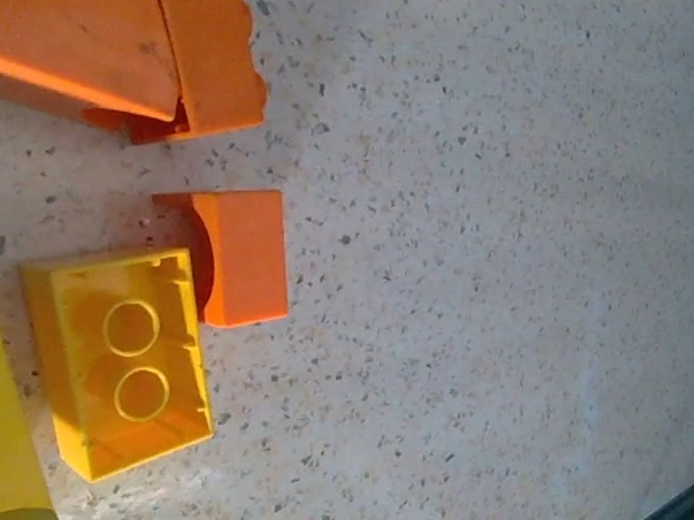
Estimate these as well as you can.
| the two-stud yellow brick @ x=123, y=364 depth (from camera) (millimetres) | 142 |
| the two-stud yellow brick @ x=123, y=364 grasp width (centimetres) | 4 |
